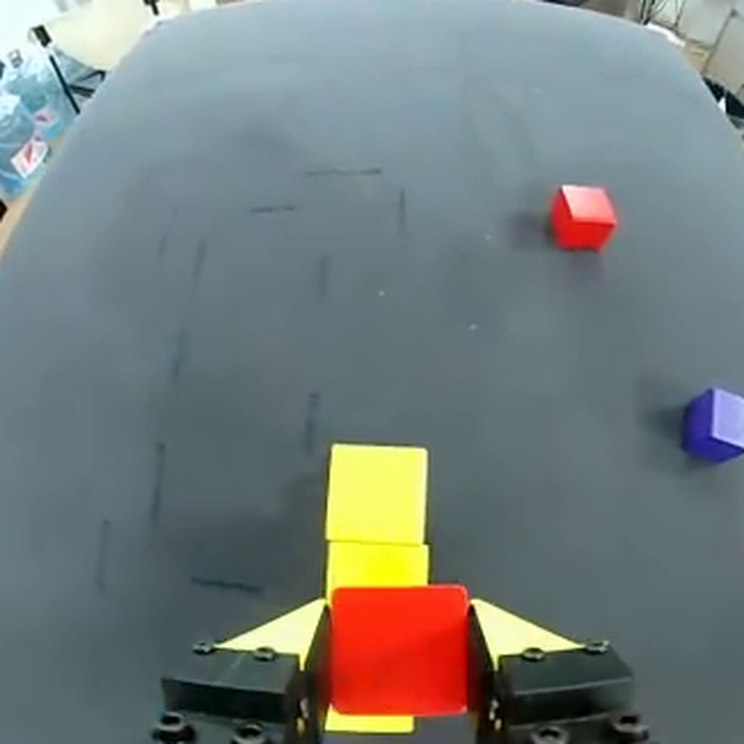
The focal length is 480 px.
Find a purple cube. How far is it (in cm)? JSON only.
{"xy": [719, 415], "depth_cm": 21.7}
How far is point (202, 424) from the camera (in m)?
0.249
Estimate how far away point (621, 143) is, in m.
0.320
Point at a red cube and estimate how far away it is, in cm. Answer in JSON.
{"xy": [587, 220], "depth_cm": 25.6}
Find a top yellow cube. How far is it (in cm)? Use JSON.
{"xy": [378, 481], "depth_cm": 15.0}
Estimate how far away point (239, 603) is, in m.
0.221
